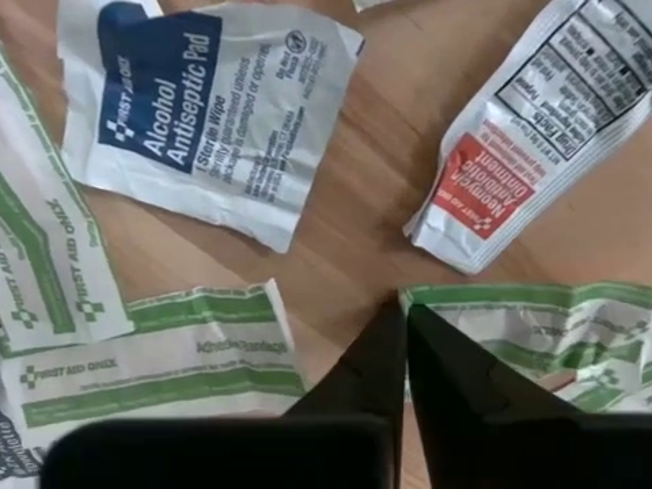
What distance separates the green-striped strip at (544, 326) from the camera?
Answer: approximately 93mm
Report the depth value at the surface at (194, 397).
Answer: approximately 108mm
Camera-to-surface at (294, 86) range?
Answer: approximately 71mm
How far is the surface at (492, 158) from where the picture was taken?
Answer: approximately 75mm
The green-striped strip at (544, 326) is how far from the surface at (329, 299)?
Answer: approximately 48mm
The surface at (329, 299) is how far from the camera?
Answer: approximately 94mm
